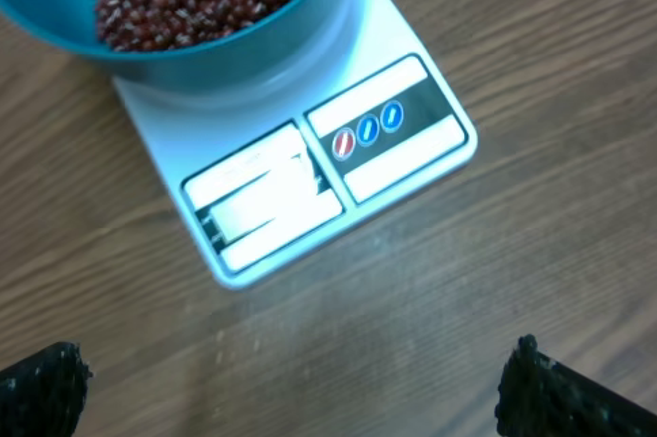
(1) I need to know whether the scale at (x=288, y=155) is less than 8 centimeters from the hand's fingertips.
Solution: no
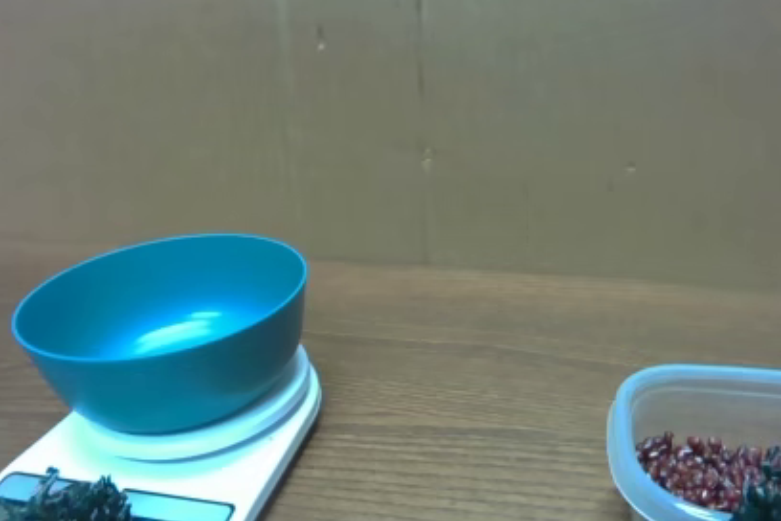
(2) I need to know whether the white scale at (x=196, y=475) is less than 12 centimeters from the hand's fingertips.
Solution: no
